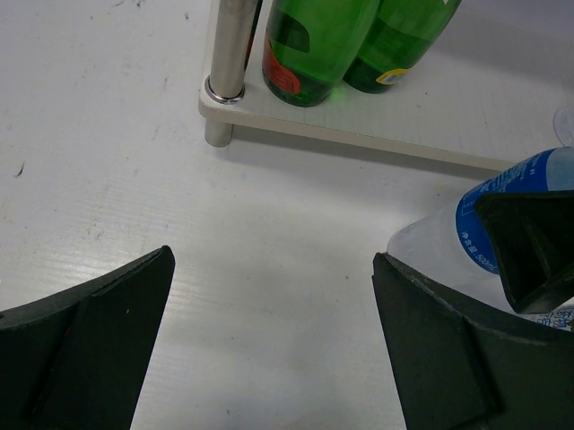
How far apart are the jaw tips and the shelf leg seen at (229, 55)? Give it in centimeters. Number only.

15.0

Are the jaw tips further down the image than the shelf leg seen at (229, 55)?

yes

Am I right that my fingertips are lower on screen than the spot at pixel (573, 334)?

no

